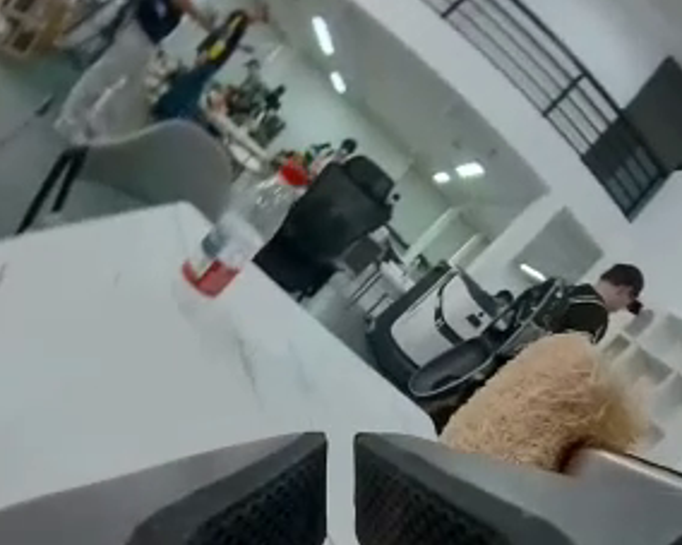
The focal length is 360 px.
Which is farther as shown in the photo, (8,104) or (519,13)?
(519,13)

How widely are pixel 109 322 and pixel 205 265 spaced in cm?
12.7

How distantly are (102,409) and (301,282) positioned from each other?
1551mm

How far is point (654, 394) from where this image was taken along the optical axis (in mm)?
1796

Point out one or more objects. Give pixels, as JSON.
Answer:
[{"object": "clear red-capped bottle", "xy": [217, 248]}]

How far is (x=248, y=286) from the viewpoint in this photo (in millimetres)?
606

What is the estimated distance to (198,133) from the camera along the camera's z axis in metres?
0.982

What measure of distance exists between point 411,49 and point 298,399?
146.45 inches

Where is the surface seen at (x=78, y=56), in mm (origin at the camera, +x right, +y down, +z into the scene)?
(-2579, -2109, 2758)

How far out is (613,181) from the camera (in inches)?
137.49

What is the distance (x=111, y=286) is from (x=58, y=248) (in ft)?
0.233

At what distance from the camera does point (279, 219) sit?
42.2cm

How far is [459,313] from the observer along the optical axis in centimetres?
275.1

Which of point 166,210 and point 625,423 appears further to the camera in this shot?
point 166,210

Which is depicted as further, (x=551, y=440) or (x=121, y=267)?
(x=121, y=267)

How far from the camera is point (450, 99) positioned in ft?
11.868

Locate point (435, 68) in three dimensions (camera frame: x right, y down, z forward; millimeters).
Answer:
(939, -2001, 3219)

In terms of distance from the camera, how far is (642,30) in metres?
2.985
